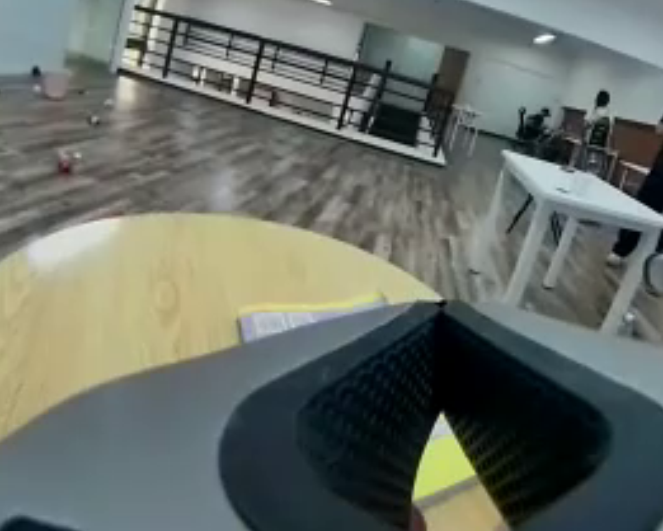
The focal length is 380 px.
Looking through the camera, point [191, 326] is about 0.44 m away.
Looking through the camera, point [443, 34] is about 4.57 m away.
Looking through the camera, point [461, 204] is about 3.38 m away.
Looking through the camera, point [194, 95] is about 4.94 m away.
